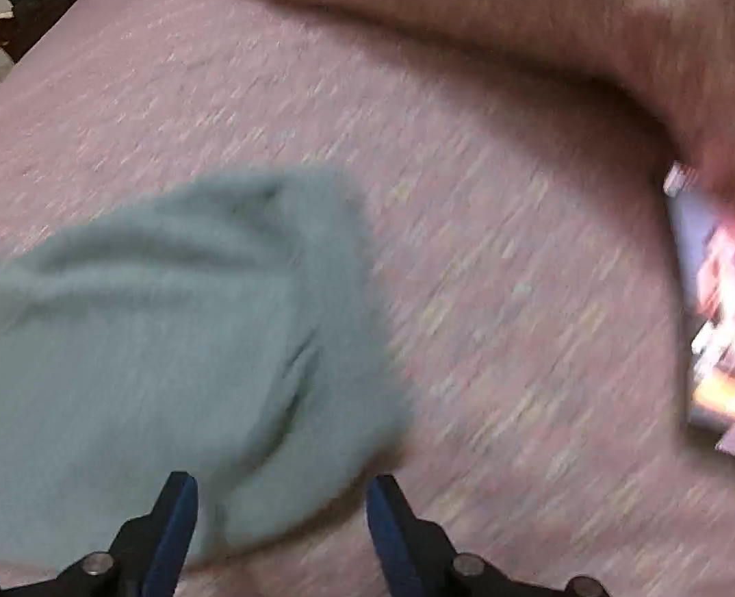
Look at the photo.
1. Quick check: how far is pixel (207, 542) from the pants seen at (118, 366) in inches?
3.4
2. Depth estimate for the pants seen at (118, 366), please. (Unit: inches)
6.2
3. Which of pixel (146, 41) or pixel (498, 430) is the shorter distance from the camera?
pixel (498, 430)
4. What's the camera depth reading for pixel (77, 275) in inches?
7.1
